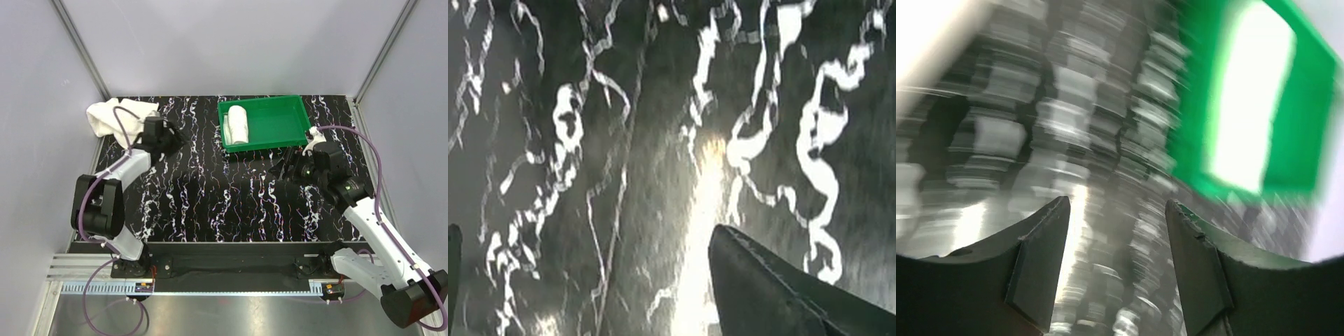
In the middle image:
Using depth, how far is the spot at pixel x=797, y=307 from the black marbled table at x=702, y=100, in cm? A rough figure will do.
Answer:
around 27cm
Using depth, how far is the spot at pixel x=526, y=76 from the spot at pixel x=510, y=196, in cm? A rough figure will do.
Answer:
around 9cm
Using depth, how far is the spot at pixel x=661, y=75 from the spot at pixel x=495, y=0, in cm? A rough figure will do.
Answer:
around 16cm
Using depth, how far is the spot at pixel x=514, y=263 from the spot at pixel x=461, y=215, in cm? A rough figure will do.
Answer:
around 6cm
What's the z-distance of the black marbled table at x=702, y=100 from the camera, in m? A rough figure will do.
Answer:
around 0.35m
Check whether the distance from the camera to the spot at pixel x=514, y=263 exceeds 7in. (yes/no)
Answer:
yes
